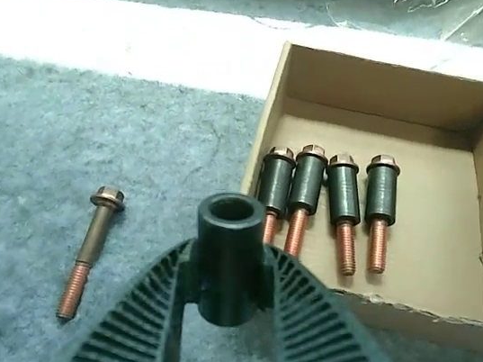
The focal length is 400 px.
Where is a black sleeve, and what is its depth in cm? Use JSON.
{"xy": [229, 248], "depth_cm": 10.6}
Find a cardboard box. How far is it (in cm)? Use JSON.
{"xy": [384, 95], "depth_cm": 28.2}
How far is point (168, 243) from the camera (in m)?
0.24
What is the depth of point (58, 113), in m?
0.29
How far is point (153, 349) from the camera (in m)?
0.08
